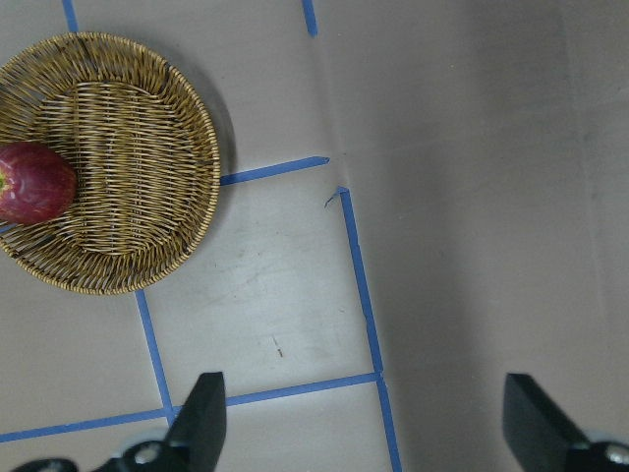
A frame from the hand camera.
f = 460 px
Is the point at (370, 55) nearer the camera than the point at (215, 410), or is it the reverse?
point at (215, 410)
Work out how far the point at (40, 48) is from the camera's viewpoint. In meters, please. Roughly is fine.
0.42
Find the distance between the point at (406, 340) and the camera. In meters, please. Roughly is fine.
0.48
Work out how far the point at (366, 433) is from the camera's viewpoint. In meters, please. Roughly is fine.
0.49
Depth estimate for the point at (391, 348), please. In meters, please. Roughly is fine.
0.48
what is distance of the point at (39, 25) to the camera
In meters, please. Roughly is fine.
0.45
